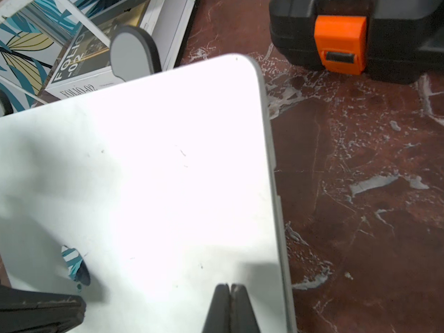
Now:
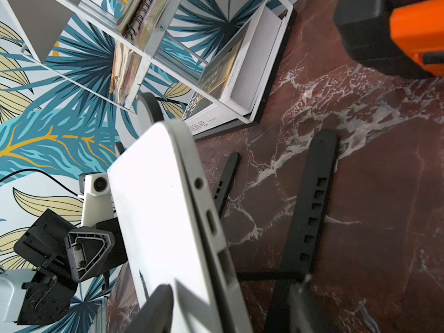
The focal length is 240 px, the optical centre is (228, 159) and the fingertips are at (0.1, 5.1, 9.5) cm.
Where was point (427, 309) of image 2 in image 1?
[328, 215]
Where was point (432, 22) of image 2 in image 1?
[342, 31]
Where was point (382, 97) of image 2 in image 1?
[288, 81]
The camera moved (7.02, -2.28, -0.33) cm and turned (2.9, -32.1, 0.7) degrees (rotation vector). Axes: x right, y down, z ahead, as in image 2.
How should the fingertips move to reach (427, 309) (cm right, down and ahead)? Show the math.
In image 1: (328, 215)
Lens distortion: small
With the camera's turn undone = (328, 215) rotated by (-2.9, 32.1, -0.7) degrees = (574, 264)
Shift in x = 574 - 427 = 147 px
Pixels from centre = 574 - 228 = 346 px
Depth = (focal length * move right - pixels from centre * move ahead) / shift = (240 * 7.02 - 346 * (-0.33)) / 147 = (1684.8 - (-114.18)) / 147 = 1798.98 / 147 = 12.2 cm
Right of the camera ≈ 10.1 cm
Down from the camera ≈ 7.1 cm
Offset = (right, down, depth) - fingertips = (10.1, 7.1, 12.2) - (0.1, 5.1, 9.5) = (10.0, 2.0, 2.7) cm
If I closed now, would that point be between the fingertips? no
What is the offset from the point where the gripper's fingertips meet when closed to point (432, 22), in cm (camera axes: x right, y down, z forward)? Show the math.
In image 1: (342, 31)
Lens distortion: small
With the camera's turn undone = (342, 31) rotated by (-2.9, 32.1, -0.7) degrees = (589, -34)
Shift in x = 589 - 432 = 157 px
Pixels from centre = 589 - 228 = 361 px
Depth = (focal length * move right - pixels from centre * move ahead) / shift = (240 * 7.02 - 361 * (-0.33)) / 157 = (1684.8 - (-119.13)) / 157 = 1803.93 / 157 = 11.5 cm
Right of the camera ≈ 9.8 cm
Down from the camera ≈ -6.1 cm
Offset = (right, down, depth) - fingertips = (9.8, -6.1, 11.5) - (0.1, 5.1, 9.5) = (9.7, -11.2, 2.0) cm
If I closed now, would that point be between the fingertips? no
